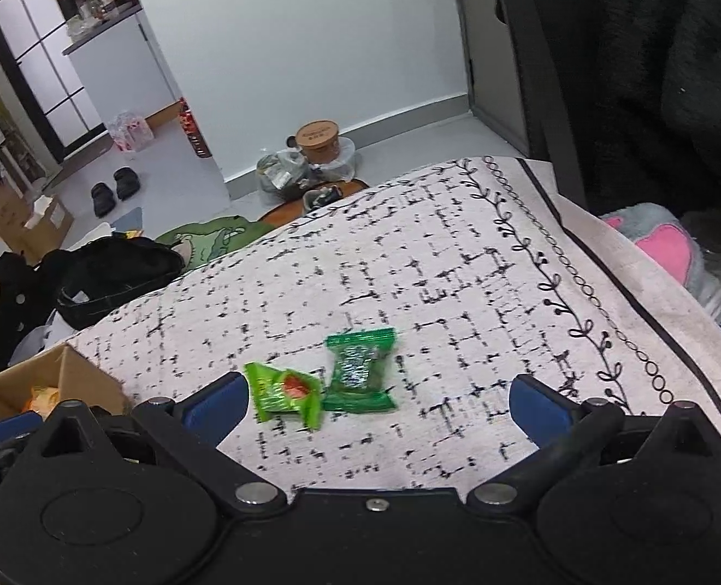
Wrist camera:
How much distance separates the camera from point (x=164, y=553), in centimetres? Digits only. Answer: 4.1
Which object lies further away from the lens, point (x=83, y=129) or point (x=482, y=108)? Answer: point (x=83, y=129)
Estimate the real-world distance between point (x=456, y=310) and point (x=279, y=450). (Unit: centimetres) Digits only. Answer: 16.7
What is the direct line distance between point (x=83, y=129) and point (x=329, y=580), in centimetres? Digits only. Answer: 333.9
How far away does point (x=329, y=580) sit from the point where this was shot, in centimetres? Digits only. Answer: 4.1
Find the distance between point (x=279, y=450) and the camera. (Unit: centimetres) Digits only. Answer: 27.5
